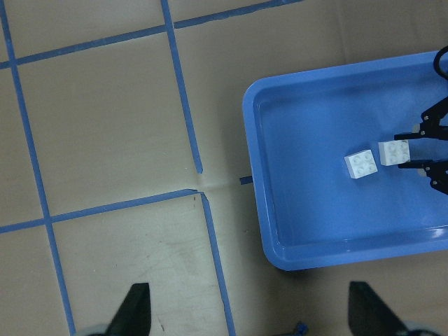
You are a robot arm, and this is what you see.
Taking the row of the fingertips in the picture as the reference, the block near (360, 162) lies above it.
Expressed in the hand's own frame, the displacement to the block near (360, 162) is 6.7in right, 1.3in up and 11.5in forward.
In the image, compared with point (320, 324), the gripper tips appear higher.
